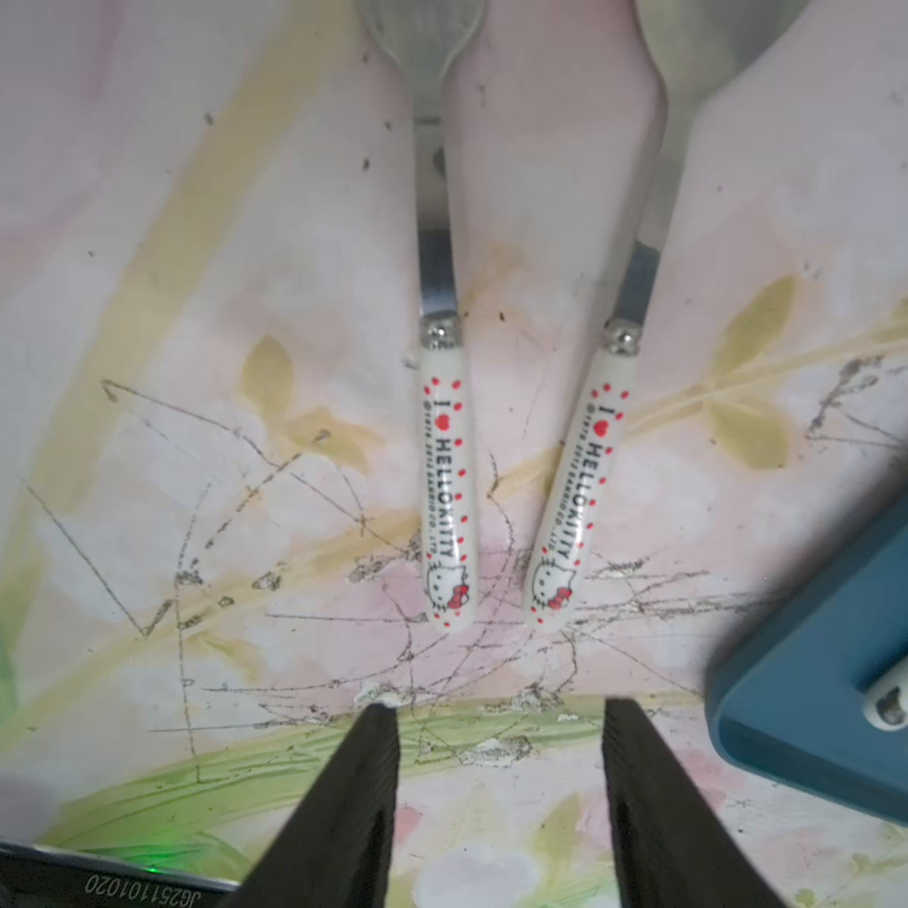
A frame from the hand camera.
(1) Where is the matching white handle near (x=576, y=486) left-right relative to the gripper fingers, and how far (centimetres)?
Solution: Right 2 cm
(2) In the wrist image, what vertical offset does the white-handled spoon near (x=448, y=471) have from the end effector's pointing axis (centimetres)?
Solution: Up 3 cm
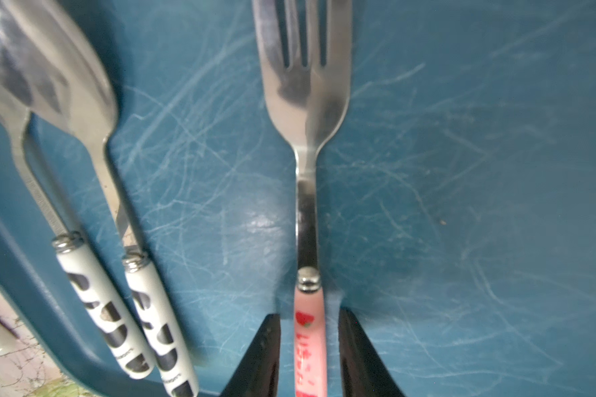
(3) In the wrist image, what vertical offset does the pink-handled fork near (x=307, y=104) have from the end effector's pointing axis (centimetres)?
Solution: Up 8 cm
